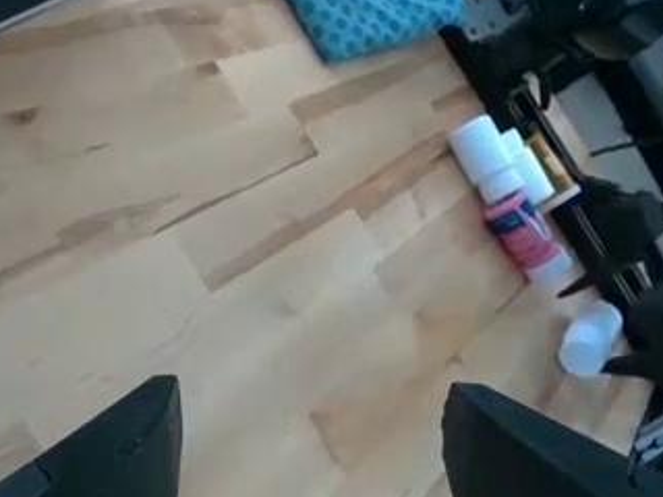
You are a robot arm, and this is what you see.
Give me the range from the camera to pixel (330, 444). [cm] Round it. 38 centimetres.
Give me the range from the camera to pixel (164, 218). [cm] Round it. 36 centimetres.
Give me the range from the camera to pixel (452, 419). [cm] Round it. 10 centimetres.
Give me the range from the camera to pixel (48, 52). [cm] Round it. 35 centimetres.
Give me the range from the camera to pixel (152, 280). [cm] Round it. 34 centimetres.
